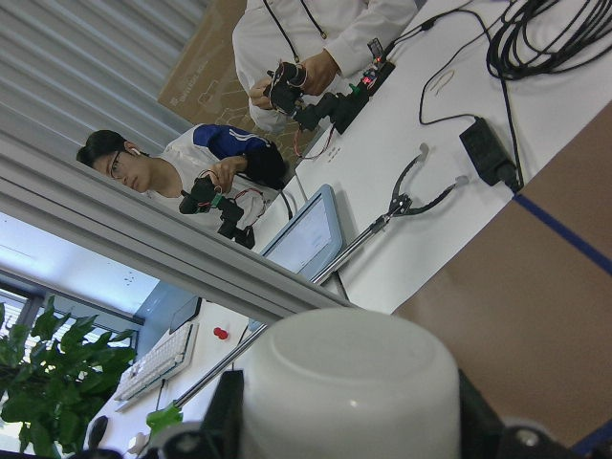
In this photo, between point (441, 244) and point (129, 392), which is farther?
point (129, 392)

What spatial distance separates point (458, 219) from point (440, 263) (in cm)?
7.6

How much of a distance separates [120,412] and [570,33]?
1.31 meters

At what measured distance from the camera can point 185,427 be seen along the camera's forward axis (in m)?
0.12

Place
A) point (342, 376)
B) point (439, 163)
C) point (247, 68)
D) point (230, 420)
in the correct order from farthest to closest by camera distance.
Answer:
1. point (247, 68)
2. point (439, 163)
3. point (230, 420)
4. point (342, 376)

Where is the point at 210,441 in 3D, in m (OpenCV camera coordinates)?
(-0.024, 0.053, 0.111)

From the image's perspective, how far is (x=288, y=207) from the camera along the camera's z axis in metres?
1.09

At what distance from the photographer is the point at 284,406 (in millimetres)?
102

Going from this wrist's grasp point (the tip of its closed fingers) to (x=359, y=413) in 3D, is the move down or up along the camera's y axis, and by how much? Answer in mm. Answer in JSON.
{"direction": "up", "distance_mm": 18}

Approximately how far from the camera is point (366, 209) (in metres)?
0.86

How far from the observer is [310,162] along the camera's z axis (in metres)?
1.16

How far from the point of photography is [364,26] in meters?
1.14

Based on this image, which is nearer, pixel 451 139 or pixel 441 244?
pixel 441 244

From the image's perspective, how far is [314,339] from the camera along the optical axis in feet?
0.39

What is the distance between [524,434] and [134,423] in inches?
46.66

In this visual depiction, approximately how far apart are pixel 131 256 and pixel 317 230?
518 millimetres

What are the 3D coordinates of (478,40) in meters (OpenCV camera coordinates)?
(0.333, -0.369, 0.866)

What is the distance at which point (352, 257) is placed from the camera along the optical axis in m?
0.82

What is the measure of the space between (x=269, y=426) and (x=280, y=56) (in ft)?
4.48

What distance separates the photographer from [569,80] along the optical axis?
2.124 ft

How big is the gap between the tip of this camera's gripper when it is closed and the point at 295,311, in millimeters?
333

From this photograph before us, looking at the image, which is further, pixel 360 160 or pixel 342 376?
pixel 360 160

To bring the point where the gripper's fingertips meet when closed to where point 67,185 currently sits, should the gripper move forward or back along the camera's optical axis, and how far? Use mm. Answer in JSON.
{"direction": "forward", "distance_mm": 209}

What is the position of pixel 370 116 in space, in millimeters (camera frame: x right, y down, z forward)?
(147, -267, 1048)

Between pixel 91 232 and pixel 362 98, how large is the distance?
0.83 m

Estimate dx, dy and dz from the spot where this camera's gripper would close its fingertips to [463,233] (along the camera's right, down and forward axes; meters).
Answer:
(0.217, -0.051, 0.495)

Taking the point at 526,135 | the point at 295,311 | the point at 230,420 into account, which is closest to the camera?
the point at 230,420
